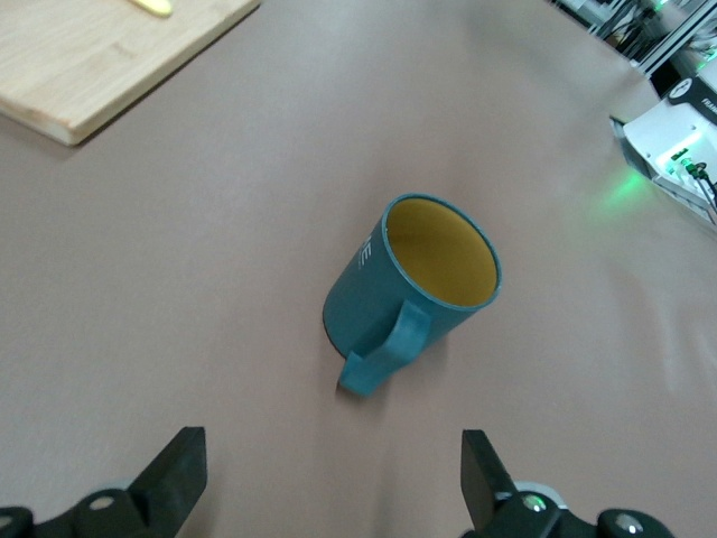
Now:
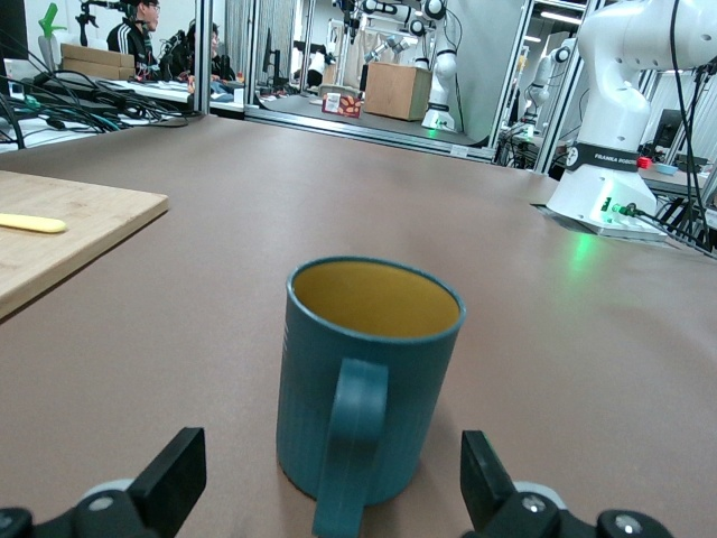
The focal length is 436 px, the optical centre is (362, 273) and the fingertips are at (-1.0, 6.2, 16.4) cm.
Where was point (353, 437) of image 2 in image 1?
[395, 355]
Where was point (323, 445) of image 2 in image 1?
[364, 333]
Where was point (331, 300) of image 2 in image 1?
[406, 231]
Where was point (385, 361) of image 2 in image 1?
[433, 313]
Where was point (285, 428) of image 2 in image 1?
[335, 302]
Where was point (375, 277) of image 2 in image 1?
[445, 219]
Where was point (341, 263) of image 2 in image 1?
[425, 201]
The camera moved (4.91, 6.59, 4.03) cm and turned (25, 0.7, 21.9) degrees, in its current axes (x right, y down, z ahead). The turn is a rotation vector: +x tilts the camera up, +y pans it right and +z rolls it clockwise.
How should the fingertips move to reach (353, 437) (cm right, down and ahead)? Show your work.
In image 1: (395, 355)
Lens distortion: small
Corrected for the turn = (395, 355) rotated by (-25, -0.7, -21.9) degrees = (470, 557)
Disparity in y = 557 − 437 = 120 px
Pixels from centre = 557 − 273 = 284 px
Depth = (focal length × move down − pixels from centre × move ahead) / disparity = (436 × 6.59 − 284 × 4.03) / 120 = (2873.24 − 1144.52) / 120 = 1728.72 / 120 = 14.4 cm
Right of the camera = (x − centre x) × depth / focal length = (353 − 362) × 14.4 / 436 = -0.3 cm
Down from the camera = (y − centre y) × depth / focal length = (437 − 273) × 14.4 / 436 = 5.4 cm
From the fingertips = (right, down, depth) − fingertips = (-0.3, 5.4, 14.4) − (-1.0, 6.2, 16.4) = (0.7, -0.8, -2.0) cm
Between the fingers? yes
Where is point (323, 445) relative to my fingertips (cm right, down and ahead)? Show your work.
In image 1: (364, 333)
Lens distortion: small
Corrected for the turn = (364, 333) rotated by (-25, -0.7, -21.9) degrees = (425, 543)
Disparity in x = 425 − 323 = 102 px
Pixels from centre = 425 − 362 = 63 px
Depth = (focal length × move right − pixels from centre × move ahead) / disparity = (436 × 4.91 − 63 × 4.03) / 102 = (2140.76 − 253.89) / 102 = 1886.87 / 102 = 18.5 cm
Right of the camera = (x − centre x) × depth / focal length = (323 − 362) × 18.5 / 436 = -1.7 cm
Down from the camera = (y − centre y) × depth / focal length = (445 − 273) × 18.5 / 436 = 7.3 cm
From the fingertips = (right, down, depth) − fingertips = (-1.7, 7.3, 18.5) − (-1.0, 6.2, 16.4) = (-0.7, 1.1, 2.1) cm
Between the fingers? no
